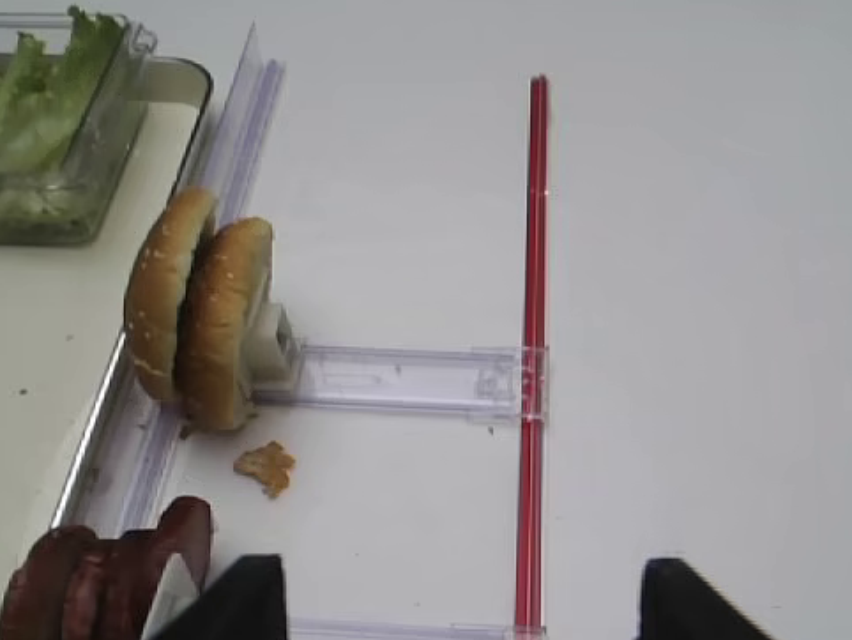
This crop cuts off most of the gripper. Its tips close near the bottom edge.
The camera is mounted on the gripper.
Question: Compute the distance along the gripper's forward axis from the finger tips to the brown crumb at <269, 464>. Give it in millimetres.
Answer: 237 mm along the approach axis.

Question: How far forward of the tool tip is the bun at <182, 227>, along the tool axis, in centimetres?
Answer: 22 cm or so.

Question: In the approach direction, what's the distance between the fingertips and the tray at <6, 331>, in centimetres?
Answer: Approximately 30 cm.

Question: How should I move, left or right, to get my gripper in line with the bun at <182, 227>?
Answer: Left, as far as I can tell.

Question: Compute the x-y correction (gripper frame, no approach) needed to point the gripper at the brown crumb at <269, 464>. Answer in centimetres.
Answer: The in-plane displacement from the gripper axis to the brown crumb at <269, 464> amounts to 8 cm to the left and 10 cm down.

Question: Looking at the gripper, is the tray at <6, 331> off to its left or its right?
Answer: The answer is left.

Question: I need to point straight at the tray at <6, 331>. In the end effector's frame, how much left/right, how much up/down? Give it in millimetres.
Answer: The sideways and vertical offset from the gripper's axis to the tray at <6, 331> is 217 mm to the left and 55 mm down.

